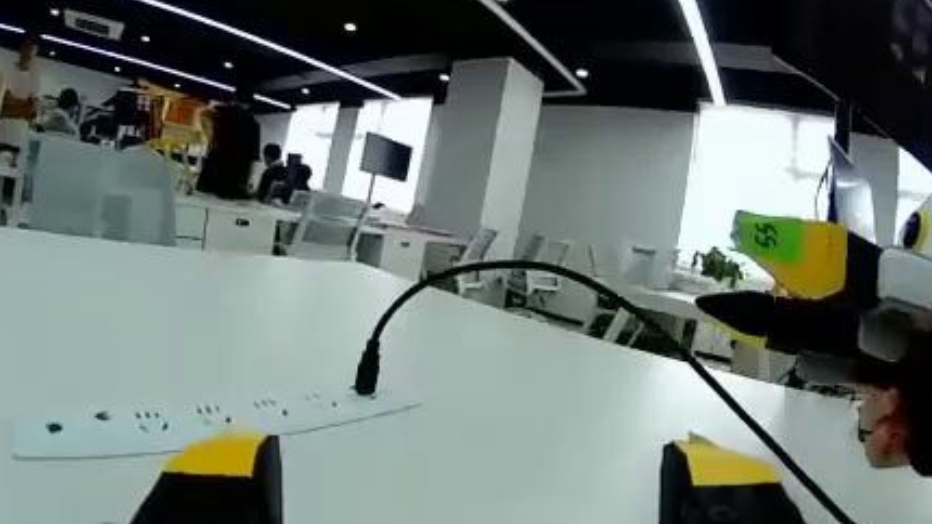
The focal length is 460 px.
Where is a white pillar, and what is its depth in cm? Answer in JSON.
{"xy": [482, 156], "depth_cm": 424.5}
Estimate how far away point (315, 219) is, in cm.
242.9
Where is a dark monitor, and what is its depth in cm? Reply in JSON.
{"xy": [386, 156], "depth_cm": 419.1}
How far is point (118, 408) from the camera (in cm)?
19.8
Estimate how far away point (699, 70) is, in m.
4.013
